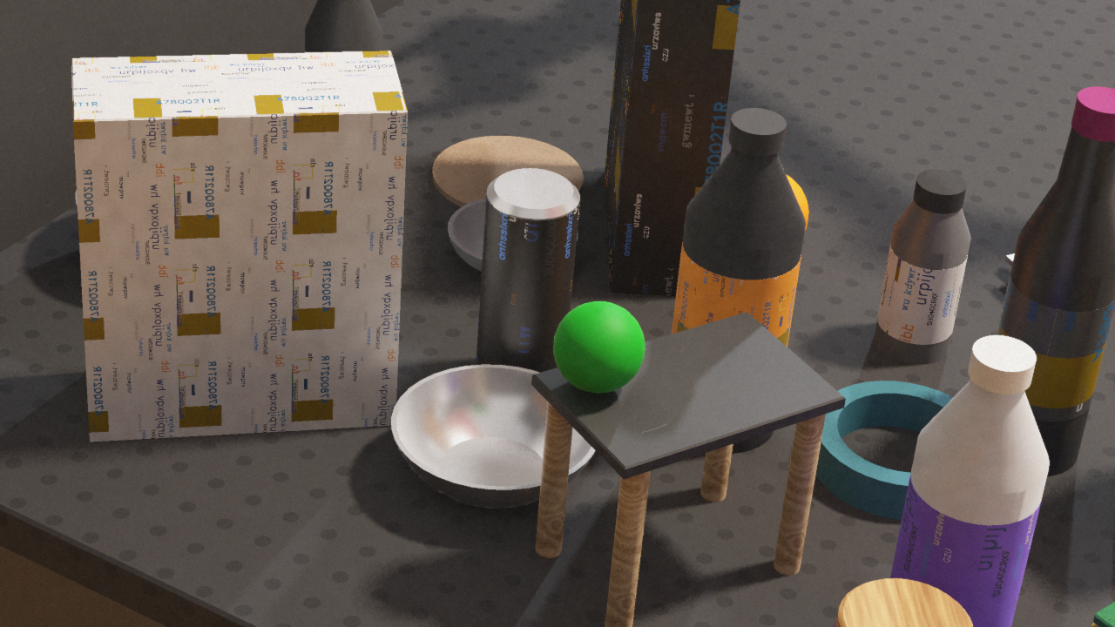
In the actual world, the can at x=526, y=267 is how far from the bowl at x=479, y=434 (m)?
0.10 metres.

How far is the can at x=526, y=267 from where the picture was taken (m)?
1.30 metres.

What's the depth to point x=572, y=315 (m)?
1.16 metres.

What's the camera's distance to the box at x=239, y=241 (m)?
1.24 metres.

